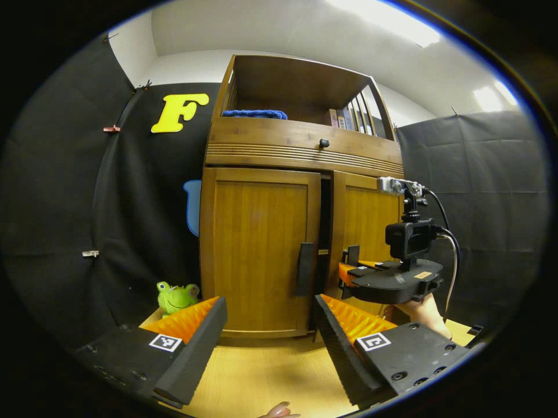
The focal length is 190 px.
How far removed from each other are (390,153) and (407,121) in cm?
174.7

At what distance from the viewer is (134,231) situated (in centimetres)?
69.6

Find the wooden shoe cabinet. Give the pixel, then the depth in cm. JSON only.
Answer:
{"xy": [269, 233], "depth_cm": 42.6}

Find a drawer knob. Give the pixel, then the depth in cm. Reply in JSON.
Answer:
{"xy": [324, 142], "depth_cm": 42.8}

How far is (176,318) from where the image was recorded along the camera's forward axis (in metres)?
0.091

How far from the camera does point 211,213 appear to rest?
39.7 cm

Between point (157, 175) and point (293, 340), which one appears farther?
point (157, 175)

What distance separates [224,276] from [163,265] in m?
0.569

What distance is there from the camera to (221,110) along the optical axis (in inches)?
17.95

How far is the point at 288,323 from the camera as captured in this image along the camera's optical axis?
1.426 feet

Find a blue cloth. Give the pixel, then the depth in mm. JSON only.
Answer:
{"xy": [255, 114], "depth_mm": 477}

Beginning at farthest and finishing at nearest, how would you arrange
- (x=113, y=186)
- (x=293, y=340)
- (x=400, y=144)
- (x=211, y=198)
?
(x=400, y=144) → (x=113, y=186) → (x=293, y=340) → (x=211, y=198)

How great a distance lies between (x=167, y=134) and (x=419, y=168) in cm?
158.2

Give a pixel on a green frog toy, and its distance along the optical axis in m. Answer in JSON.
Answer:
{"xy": [176, 295], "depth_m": 0.459}

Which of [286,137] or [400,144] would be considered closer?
[286,137]

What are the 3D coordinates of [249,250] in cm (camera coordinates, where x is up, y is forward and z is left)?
(-11.0, 41.8, 6.9)

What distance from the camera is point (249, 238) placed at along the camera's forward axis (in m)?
0.418

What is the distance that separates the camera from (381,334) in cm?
6.4

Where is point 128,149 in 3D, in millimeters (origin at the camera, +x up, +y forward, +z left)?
(358, 678, 769)

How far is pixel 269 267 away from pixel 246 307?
0.479ft

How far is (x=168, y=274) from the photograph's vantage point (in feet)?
2.473
